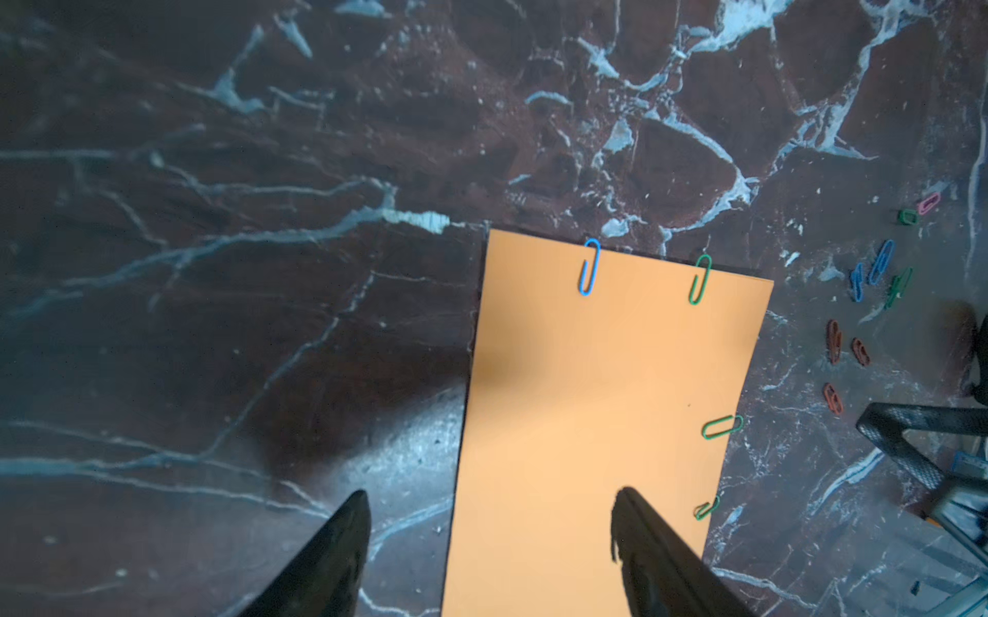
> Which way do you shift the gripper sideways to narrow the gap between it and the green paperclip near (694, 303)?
right
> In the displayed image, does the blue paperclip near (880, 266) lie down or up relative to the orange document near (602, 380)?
up
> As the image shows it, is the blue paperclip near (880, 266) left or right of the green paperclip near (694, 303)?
right
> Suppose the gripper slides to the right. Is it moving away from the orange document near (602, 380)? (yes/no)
no
